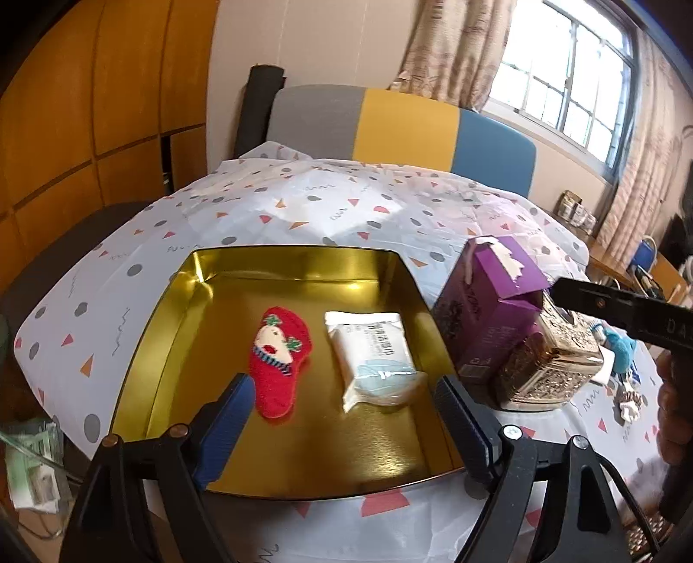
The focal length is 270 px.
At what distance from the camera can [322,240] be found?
1.382 ft

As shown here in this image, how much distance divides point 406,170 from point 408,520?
98.3 cm

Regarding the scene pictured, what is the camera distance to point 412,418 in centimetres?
22.1

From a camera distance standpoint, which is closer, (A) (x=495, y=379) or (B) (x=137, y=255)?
(A) (x=495, y=379)

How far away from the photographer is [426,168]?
879mm

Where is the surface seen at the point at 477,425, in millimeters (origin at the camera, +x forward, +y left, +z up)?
(74, -45, -41)

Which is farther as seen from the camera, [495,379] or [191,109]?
[191,109]

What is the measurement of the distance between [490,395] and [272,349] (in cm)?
23.2

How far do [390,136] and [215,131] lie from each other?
98.0 centimetres

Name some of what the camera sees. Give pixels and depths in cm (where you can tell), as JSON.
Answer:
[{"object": "blue plush toy", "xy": [622, 347]}, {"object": "gold ornate tissue box", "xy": [550, 368], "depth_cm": 18.7}, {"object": "purple box", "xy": [490, 312], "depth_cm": 19.8}, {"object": "gold tray", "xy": [173, 347], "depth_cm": 24.4}, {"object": "patterned tablecloth", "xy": [303, 208], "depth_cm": 49.4}]

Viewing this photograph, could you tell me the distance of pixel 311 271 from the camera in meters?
0.35

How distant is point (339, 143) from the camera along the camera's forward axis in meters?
0.88

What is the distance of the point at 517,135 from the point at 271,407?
1234 millimetres

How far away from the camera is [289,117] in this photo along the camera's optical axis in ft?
2.83

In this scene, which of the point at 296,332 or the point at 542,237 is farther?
the point at 542,237

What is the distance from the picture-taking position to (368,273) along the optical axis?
36.0cm

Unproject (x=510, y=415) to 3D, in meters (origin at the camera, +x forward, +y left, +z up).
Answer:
(0.231, -0.182, -0.124)

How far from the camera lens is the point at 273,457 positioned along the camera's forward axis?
180 mm
